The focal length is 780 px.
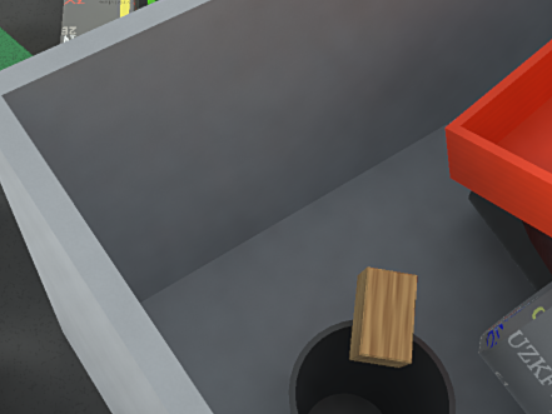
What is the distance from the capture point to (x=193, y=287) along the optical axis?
46.4cm

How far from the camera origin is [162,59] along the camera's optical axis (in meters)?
0.296

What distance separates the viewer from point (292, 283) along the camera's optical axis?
18.55 inches

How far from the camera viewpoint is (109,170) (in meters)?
0.331

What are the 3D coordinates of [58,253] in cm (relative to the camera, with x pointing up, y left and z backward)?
(-1.5, 7.1, -25.1)

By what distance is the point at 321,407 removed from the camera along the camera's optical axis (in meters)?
0.429

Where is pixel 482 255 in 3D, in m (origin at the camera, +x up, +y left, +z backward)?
(-0.031, -0.129, -0.492)

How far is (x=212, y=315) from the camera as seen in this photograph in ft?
1.496

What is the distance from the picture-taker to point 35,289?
458 mm

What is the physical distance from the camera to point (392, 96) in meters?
0.453

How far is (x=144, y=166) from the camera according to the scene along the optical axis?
0.346 m

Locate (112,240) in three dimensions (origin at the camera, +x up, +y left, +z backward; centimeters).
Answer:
(-1.7, 8.1, -37.9)
